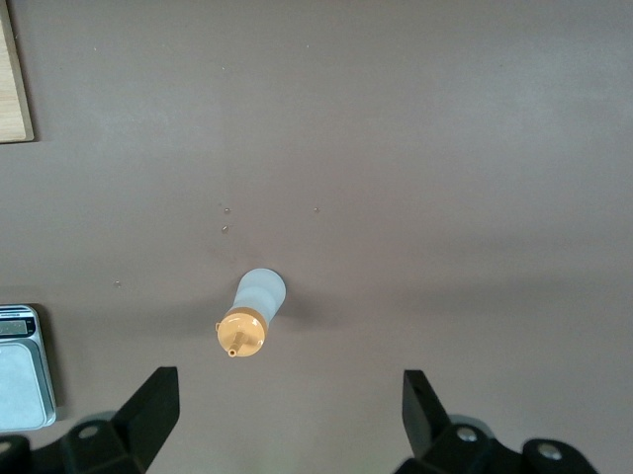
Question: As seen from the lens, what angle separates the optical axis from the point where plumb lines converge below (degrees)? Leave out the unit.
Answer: 11

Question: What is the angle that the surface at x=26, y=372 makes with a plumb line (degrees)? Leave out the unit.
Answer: 87

